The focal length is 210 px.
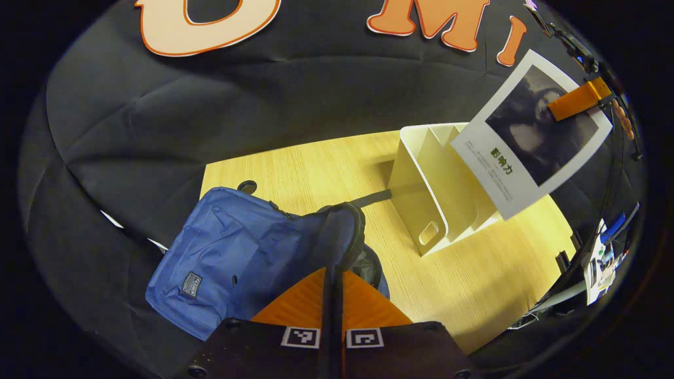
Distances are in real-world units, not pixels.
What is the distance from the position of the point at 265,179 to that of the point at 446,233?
0.481m

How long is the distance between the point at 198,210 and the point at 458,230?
0.540m

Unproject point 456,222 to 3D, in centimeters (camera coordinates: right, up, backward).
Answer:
(26.7, -8.3, -41.0)

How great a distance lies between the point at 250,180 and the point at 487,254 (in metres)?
0.694

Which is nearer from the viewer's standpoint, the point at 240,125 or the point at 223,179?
the point at 240,125

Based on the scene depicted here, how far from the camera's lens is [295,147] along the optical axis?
64.6 cm

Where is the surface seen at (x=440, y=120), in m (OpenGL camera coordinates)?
(0.400, 0.300, -0.695)

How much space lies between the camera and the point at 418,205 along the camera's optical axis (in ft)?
1.334

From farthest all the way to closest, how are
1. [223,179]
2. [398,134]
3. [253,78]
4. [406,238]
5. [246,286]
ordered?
[398,134]
[223,179]
[406,238]
[253,78]
[246,286]

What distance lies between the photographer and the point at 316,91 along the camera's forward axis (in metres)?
0.454

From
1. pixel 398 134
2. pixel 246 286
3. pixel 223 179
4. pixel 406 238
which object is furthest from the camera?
pixel 398 134

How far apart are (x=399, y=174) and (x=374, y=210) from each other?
120mm

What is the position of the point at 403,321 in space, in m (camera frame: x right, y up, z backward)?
(0.032, -0.071, -0.077)

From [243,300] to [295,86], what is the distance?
1.663ft

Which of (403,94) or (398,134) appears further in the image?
(398,134)

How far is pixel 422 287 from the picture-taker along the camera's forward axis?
384mm

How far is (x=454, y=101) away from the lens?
0.601 m

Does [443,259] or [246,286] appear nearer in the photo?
[246,286]

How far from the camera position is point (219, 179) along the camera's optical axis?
1.871 ft

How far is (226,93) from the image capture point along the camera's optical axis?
0.387m

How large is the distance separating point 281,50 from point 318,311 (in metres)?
0.463

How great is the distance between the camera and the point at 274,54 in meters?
0.327

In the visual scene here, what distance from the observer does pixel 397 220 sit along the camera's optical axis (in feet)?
1.627
